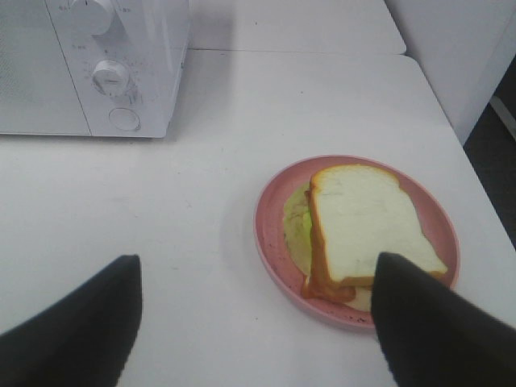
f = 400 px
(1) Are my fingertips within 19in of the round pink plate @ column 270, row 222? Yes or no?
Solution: yes
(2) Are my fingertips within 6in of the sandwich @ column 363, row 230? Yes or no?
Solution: no
